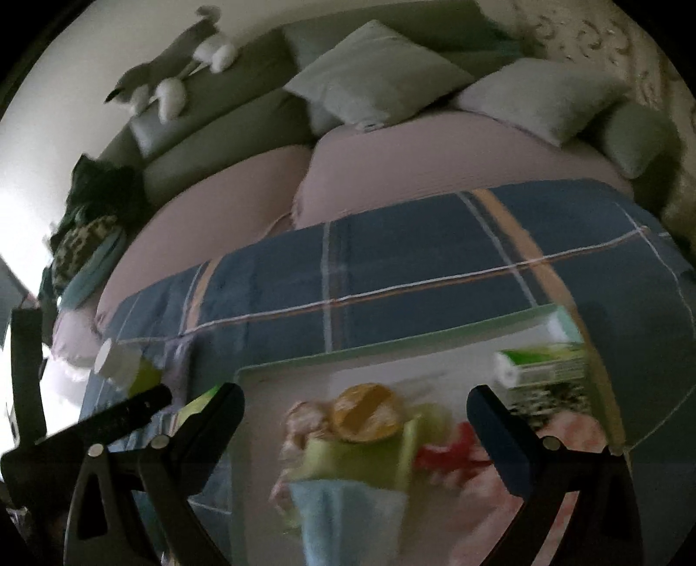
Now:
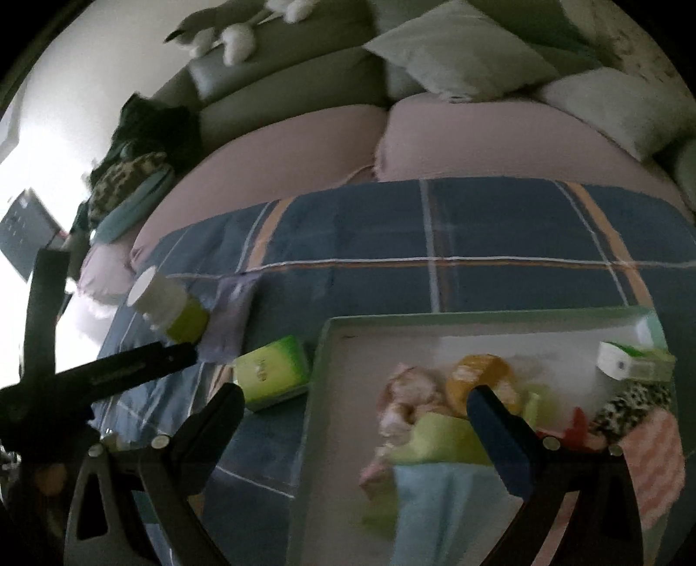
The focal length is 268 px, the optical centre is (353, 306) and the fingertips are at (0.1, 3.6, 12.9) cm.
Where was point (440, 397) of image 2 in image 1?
[326, 425]
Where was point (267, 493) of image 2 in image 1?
[219, 515]
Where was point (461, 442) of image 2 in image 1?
[339, 461]
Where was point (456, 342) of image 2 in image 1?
[346, 375]
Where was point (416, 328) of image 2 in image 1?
[311, 368]
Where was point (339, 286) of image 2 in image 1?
[254, 338]
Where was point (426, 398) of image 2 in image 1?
[314, 427]
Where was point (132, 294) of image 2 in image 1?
[97, 362]
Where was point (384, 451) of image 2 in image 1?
[286, 472]
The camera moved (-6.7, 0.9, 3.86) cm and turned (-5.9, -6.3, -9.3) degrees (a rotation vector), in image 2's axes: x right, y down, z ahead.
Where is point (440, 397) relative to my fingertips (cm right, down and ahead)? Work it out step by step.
Match in image 1: (326, 425)
Lens distortion: too large to triangulate
Depth ~ 15.8 cm
Right of the camera ~ 5.6 cm
Down from the camera ~ 5.8 cm
From the fingertips = (right, down, depth) - fingertips = (5.6, 5.8, 15.8) - (0.1, 3.6, 12.9) = (5.5, 2.2, 2.9) cm
Is that point where the fingertips would close? no
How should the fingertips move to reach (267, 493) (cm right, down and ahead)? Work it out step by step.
Match in image 1: (219, 515)
Lens distortion: too large to triangulate
Depth ~ 16.6 cm
Right of the camera ~ -6.8 cm
Down from the camera ~ 14.8 cm
From the fingertips = (right, down, depth) - fingertips = (-6.8, 14.8, 16.6) - (0.1, 3.6, 12.9) = (-6.9, 11.2, 3.7) cm
Is that point where the fingertips would close? no
